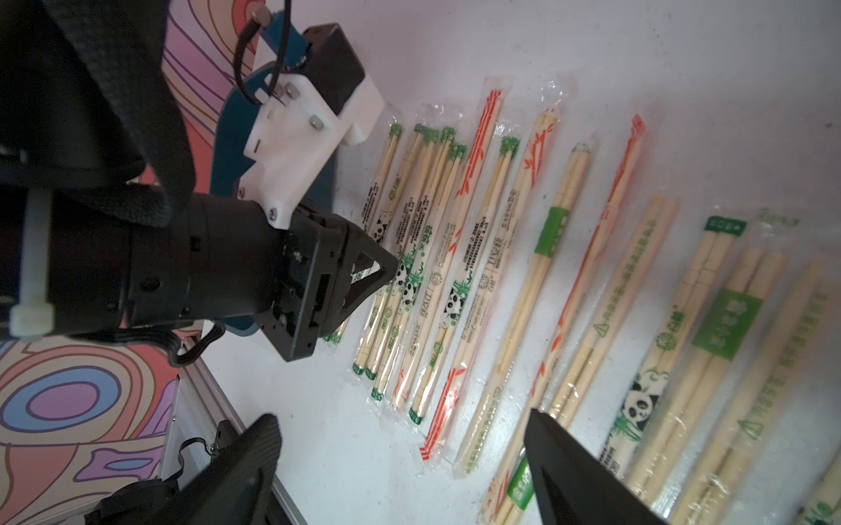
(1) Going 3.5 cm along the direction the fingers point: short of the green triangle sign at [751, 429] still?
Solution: no
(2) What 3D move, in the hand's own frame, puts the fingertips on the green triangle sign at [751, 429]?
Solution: right: 14.4 cm, down: 2.6 cm, forward: 2.0 cm
